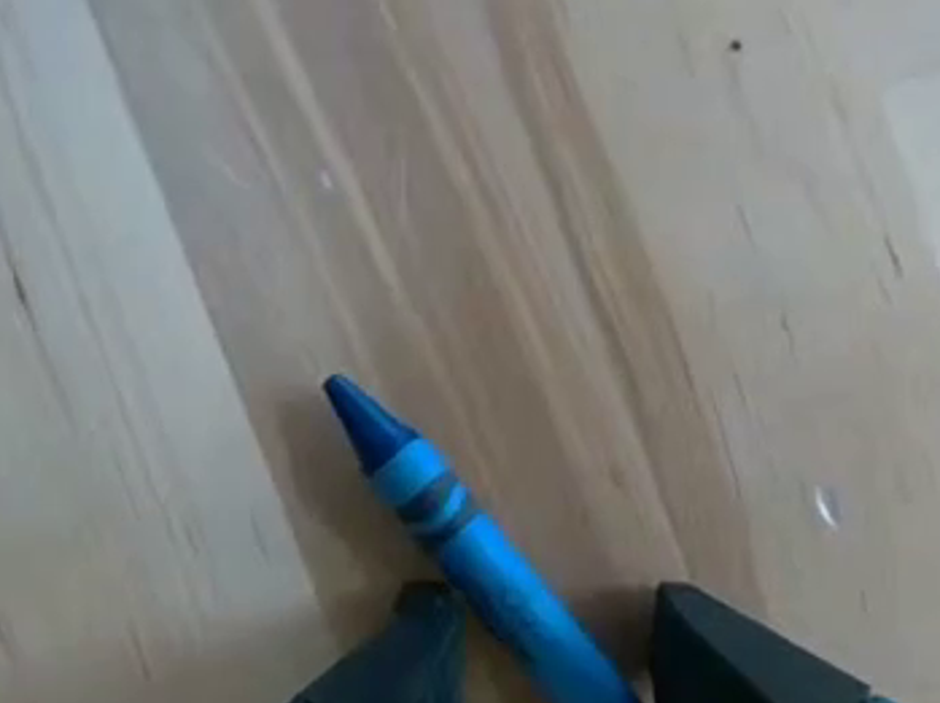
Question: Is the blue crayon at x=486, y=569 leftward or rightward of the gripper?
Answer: left

